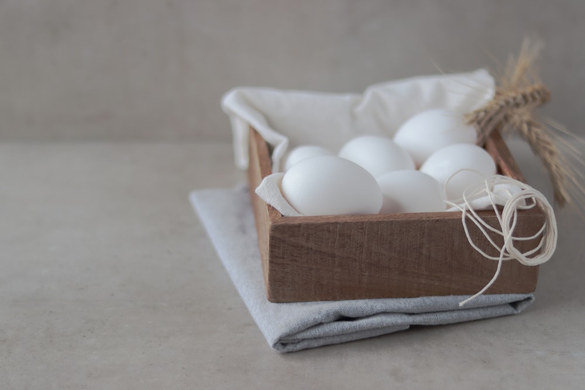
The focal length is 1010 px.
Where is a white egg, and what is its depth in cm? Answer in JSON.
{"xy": [331, 187], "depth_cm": 57.1}
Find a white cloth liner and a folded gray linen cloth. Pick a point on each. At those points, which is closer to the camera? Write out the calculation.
White cloth liner: at (341, 116), depth ≈ 74.1 cm
Folded gray linen cloth: at (323, 315), depth ≈ 56.6 cm
Depths: 56.6 < 74.1
Closer: folded gray linen cloth
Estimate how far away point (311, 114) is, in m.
0.74
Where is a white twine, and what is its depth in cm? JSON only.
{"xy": [507, 221], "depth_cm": 56.2}
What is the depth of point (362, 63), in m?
0.85
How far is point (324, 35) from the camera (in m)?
0.84
